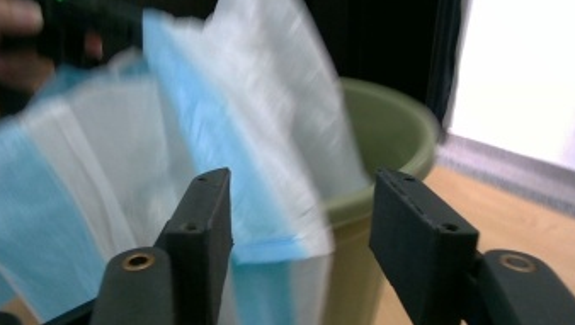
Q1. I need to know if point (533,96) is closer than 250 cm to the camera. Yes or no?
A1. yes

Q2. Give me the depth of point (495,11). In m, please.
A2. About 1.614 m.

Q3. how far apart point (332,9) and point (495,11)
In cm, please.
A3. Roughly 69.6 cm.

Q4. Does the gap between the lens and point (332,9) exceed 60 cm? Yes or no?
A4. yes

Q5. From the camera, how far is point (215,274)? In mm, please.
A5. Point (215,274) sits about 76 mm away.

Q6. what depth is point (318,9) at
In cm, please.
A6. It's roughly 151.6 cm from the lens.

